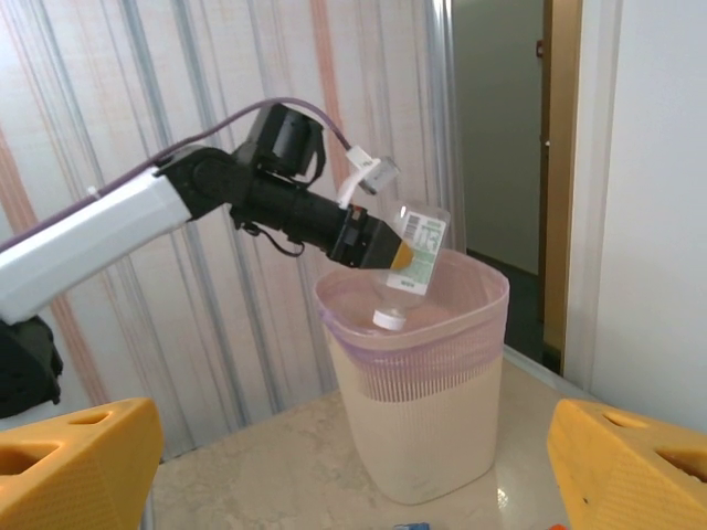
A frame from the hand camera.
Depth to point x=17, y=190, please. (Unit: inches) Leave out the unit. 25.0
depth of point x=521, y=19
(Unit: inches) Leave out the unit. 94.7
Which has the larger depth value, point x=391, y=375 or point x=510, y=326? point x=510, y=326
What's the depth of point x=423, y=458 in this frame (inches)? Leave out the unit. 23.2
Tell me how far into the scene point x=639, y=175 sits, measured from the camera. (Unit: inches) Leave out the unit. 26.3
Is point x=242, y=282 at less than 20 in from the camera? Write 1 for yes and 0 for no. 0
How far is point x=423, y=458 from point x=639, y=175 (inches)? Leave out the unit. 21.1
